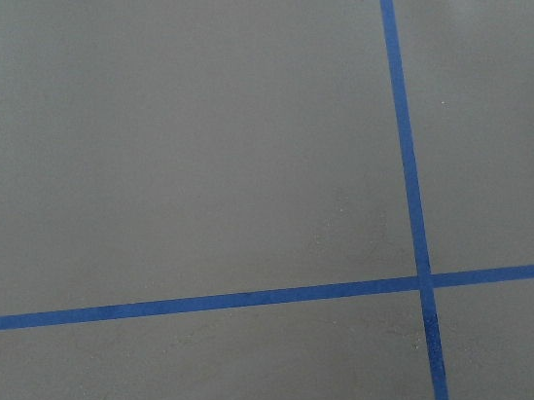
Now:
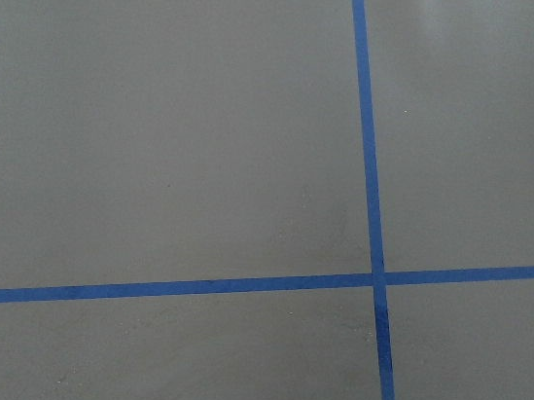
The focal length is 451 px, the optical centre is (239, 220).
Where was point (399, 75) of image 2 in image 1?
[433, 65]
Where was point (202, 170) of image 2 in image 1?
[232, 178]
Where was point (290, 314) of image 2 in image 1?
[333, 324]
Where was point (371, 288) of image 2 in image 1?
[417, 292]
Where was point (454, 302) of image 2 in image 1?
[507, 301]
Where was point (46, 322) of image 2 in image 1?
[82, 345]
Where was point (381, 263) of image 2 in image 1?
[427, 264]
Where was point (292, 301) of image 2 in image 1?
[334, 309]
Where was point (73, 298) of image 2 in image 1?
[108, 318]
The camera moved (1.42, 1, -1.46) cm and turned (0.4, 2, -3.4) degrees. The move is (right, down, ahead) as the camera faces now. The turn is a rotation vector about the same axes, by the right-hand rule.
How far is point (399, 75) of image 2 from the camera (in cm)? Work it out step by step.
Same point in image 1: (433, 65)
Lens distortion: small
Corrected for the turn = (433, 65) rotated by (-0.4, -2, 3.4) degrees = (423, 82)
Parallax in x = 423 − 399 = 24 px
Pixels from centre = 423 − 239 = 184 px
Depth = (focal length × move right − pixels from centre × move ahead) / parallax = (451 × 1.42 − 184 × (-1.46)) / 24 = (640.42 − (-268.64)) / 24 = 909.06 / 24 = 37.9 cm
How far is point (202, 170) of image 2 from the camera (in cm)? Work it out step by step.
Same point in image 1: (232, 178)
Lens distortion: small
Corrected for the turn = (232, 178) rotated by (-0.4, -2, 3.4) degrees = (219, 180)
Parallax in x = 219 − 202 = 17 px
Pixels from centre = 219 − 239 = -20 px
Depth = (focal length × move right − pixels from centre × move ahead) / parallax = (451 × 1.42 − (-20) × (-1.46)) / 17 = (640.42 − 29.2) / 17 = 611.22 / 17 = 36.0 cm
